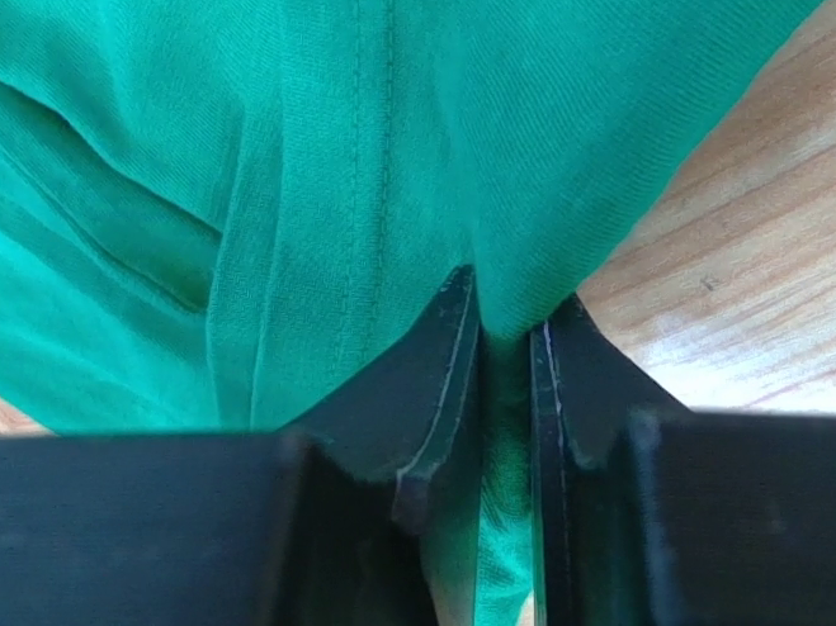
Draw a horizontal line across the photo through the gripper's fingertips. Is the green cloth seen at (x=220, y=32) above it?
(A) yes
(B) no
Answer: (A) yes
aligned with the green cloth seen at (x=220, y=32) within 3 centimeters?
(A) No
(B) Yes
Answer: (A) No
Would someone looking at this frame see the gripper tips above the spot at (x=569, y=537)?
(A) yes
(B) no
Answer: (A) yes
